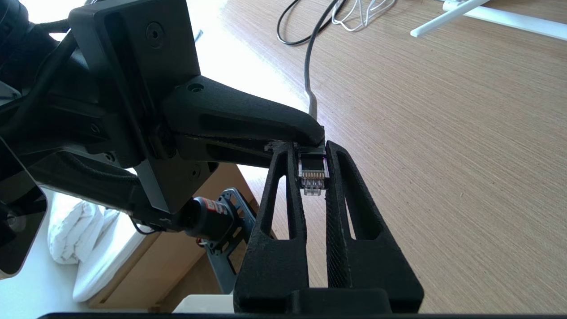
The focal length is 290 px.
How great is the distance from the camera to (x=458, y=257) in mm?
301

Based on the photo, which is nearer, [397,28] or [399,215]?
[399,215]

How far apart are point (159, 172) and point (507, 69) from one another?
1.288 ft

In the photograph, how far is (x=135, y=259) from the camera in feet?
5.10

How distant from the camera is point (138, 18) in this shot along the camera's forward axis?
11.5 centimetres

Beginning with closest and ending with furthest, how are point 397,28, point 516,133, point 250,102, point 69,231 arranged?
1. point 250,102
2. point 516,133
3. point 397,28
4. point 69,231

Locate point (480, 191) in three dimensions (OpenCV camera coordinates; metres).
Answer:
(0.213, 0.035, 0.310)

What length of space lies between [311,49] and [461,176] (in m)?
0.39

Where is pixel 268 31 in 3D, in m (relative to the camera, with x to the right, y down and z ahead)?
(-0.038, -0.324, 0.735)

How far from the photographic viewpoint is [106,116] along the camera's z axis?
0.12 m

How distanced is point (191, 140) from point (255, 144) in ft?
0.11

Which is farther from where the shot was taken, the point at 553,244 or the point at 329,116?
the point at 329,116

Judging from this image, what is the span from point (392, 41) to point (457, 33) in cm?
9.6

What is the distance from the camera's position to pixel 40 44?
5.97 inches

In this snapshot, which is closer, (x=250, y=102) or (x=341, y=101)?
(x=250, y=102)

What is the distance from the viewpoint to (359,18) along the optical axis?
1.744 feet

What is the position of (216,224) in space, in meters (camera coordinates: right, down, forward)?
(-0.137, 0.133, 0.592)

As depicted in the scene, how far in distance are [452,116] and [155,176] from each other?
35.2 centimetres

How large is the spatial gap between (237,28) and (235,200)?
52.8 centimetres

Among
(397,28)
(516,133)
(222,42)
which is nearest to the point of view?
(516,133)

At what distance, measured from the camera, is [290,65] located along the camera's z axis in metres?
0.62

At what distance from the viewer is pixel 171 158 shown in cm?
15.2

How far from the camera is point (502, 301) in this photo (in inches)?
10.51
